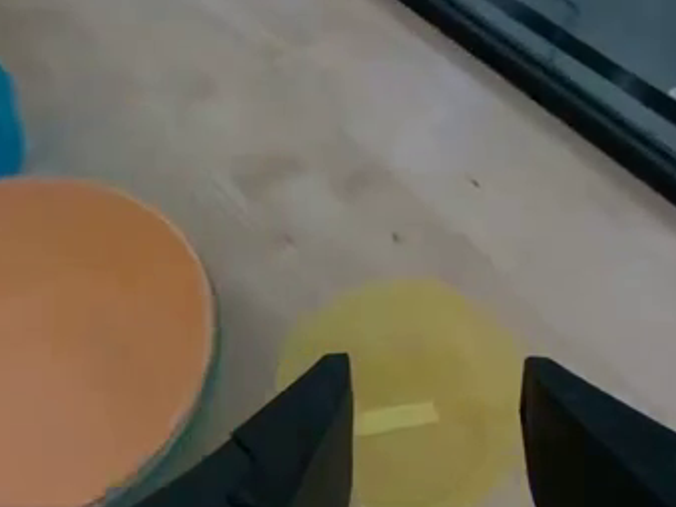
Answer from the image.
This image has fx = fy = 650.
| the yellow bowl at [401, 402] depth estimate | 34.0 cm. |
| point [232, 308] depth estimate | 37.3 cm. |
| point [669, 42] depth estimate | 169.9 cm. |
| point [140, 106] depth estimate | 46.5 cm. |
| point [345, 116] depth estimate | 46.3 cm. |
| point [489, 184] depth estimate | 42.8 cm. |
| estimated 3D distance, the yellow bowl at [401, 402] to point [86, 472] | 15.7 cm. |
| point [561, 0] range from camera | 179.5 cm. |
